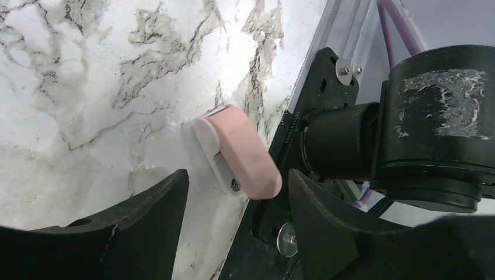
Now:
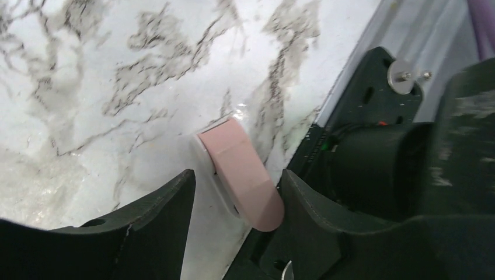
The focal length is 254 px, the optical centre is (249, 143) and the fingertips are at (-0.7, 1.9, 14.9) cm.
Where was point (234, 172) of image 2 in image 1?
[241, 149]
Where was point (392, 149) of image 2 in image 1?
[356, 122]
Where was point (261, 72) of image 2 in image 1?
[243, 67]
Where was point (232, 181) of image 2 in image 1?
[242, 158]
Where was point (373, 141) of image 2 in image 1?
[338, 120]
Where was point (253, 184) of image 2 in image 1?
[257, 159]
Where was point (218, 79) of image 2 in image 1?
[209, 73]
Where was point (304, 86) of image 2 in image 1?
[277, 79]
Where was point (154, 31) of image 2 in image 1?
[152, 28]
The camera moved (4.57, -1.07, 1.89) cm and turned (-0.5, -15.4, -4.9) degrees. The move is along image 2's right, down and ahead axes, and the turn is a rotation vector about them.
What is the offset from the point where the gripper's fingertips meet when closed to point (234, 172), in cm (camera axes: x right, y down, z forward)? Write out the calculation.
Match in image 1: (241, 149)
Lens distortion: small
Without the rotation = (241, 149) rotated by (0.5, 15.4, 4.9) degrees = (310, 149)
Disparity in x = 310 − 234 = 76 px
Pixels from centre = 310 − 249 = 61 px
Depth = (focal length × move right − pixels from centre × move ahead) / disparity = (254 × 4.57 − 61 × 1.89) / 76 = (1160.78 − 115.29) / 76 = 1045.49 / 76 = 13.8 cm
Right of the camera = (x − centre x) × depth / focal length = (234 − 249) × 13.8 / 254 = -0.8 cm
Down from the camera = (y − centre y) × depth / focal length = (172 − 143) × 13.8 / 254 = 1.6 cm
From the fingertips = (right, down, depth) − fingertips = (-0.8, 1.6, 13.8) − (-0.7, 1.9, 14.9) = (-0.1, -0.3, -1.1) cm
Between the fingers? maybe
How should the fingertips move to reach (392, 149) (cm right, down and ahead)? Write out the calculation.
Match in image 1: (356, 122)
Lens distortion: small
Without the rotation = (356, 122) rotated by (0.5, 15.4, 4.9) degrees = (451, 130)
Disparity in x = 451 − 392 = 59 px
Pixels from centre = 451 − 249 = 202 px
Depth = (focal length × move right − pixels from centre × move ahead) / disparity = (254 × 4.57 − 202 × 1.89) / 59 = (1160.78 − 381.78) / 59 = 779 / 59 = 13.2 cm
Right of the camera = (x − centre x) × depth / focal length = (392 − 249) × 13.2 / 254 = 7.4 cm
Down from the camera = (y − centre y) × depth / focal length = (149 − 143) × 13.2 / 254 = 0.3 cm
From the fingertips = (right, down, depth) − fingertips = (7.4, 0.3, 13.2) − (-0.7, 1.9, 14.9) = (8.1, -1.6, -1.7) cm
Between the fingers? no
